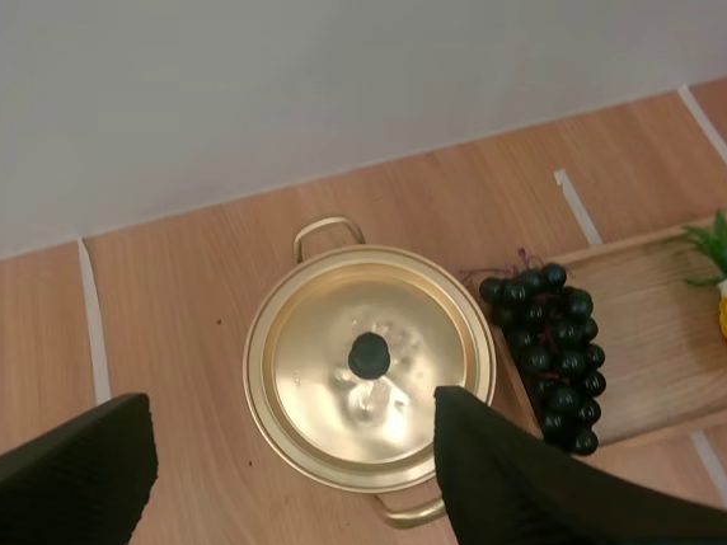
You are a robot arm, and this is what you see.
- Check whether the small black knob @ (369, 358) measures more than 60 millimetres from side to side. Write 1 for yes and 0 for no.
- 0
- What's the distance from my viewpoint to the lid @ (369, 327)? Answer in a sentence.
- The camera sees the lid @ (369, 327) at a depth of 34.0 centimetres.
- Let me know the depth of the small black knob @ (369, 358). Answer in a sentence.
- The depth of the small black knob @ (369, 358) is 31.0 centimetres.
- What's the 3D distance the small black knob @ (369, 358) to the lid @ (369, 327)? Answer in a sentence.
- Between the small black knob @ (369, 358) and the lid @ (369, 327), the distance is 3.5 centimetres.
